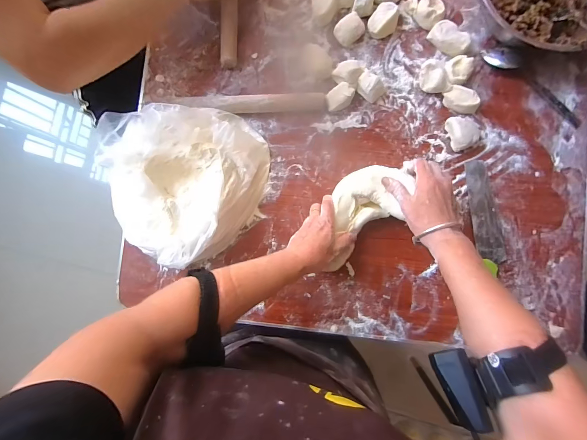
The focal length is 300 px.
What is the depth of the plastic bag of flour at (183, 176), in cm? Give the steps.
Edge pixels: (96, 160), (270, 160)
Actual span ≈ 26.8 cm
Apparent span = 270 - 96 = 174 px
Depth = focal length × actual span / apparent span = 300 × 26.8 / 174 = 46.2 cm
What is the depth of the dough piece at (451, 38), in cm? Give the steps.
Edge pixels: (432, 27), (466, 51)
Actual span ≈ 6.7 cm
Apparent span = √((466 - 432)² + (51 - 27)²) = 42 px
Depth = focal length × actual span / apparent span = 300 × 6.7 / 42 = 47.9 cm
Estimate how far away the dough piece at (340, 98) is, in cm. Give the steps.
Edge pixels: (341, 82), (341, 110)
Actual span ≈ 4.6 cm
Apparent span = 110 - 82 = 28 px
Depth = focal length × actual span / apparent span = 300 × 4.6 / 28 = 49.3 cm
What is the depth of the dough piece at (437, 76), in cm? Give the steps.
Edge pixels: (435, 59), (435, 93)
Actual span ≈ 5.6 cm
Apparent span = 93 - 59 = 34 px
Depth = focal length × actual span / apparent span = 300 × 5.6 / 34 = 49.4 cm
